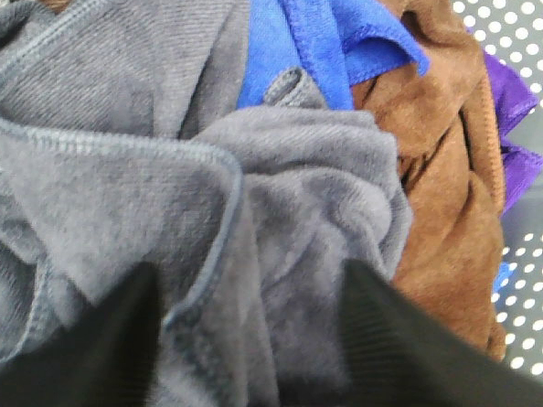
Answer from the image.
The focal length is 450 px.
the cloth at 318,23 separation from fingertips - 13.0 cm
